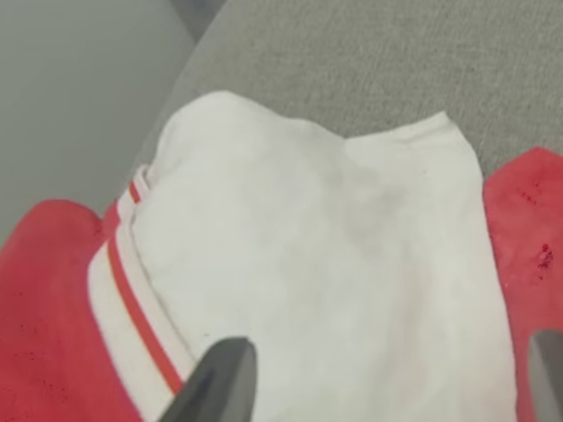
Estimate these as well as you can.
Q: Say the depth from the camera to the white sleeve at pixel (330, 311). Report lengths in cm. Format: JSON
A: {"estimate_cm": 17.9}
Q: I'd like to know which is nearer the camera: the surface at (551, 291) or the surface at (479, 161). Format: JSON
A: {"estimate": "surface at (551, 291)"}
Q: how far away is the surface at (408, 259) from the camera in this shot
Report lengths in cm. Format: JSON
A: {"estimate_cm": 19.4}
